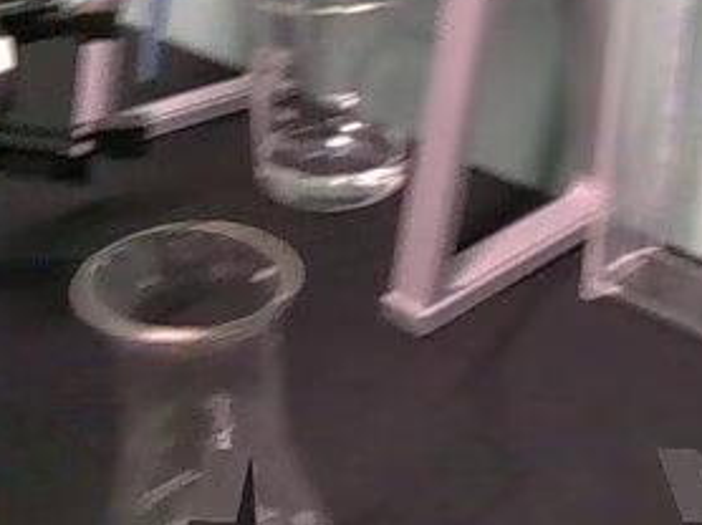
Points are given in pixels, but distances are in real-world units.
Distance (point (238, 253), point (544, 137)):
369 millimeters
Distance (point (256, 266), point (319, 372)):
207 millimeters
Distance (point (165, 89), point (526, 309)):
370 millimeters
